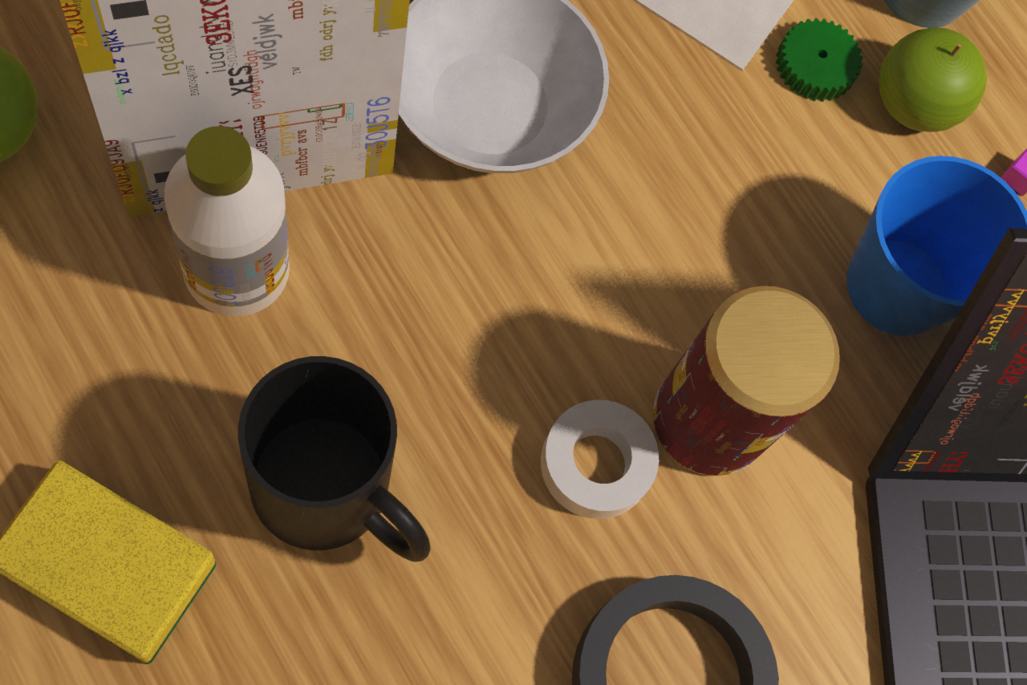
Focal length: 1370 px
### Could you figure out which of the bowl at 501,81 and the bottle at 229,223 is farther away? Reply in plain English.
Between the bowl at 501,81 and the bottle at 229,223, the one lying at greater depth is the bowl.

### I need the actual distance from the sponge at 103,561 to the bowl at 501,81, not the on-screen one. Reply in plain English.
Taking depth into account, the sponge at 103,561 and the bowl at 501,81 are 35.8 centimeters apart.

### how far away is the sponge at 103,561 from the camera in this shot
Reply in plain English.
The camera sees the sponge at 103,561 at a depth of 67.5 centimeters.

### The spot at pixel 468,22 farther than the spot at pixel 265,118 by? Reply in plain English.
The distance from the camera to the spot at pixel 468,22 minus the distance to the spot at pixel 265,118 comes out to 11.7 centimeters.

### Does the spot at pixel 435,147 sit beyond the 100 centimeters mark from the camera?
no

